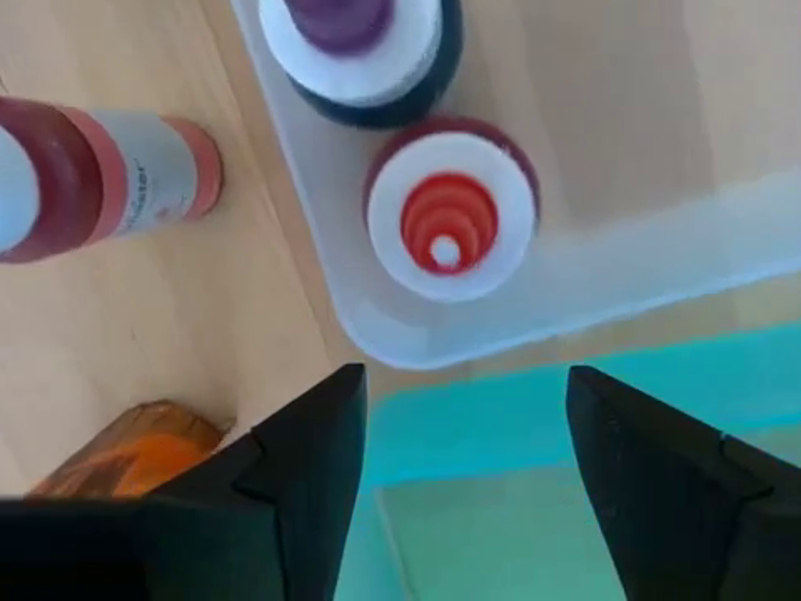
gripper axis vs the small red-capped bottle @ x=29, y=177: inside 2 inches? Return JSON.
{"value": false}
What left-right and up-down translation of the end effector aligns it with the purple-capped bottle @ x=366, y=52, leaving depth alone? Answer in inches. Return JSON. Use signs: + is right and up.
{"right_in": -0.7, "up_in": 2.4}
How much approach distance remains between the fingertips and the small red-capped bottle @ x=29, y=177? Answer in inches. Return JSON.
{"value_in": 0.3}
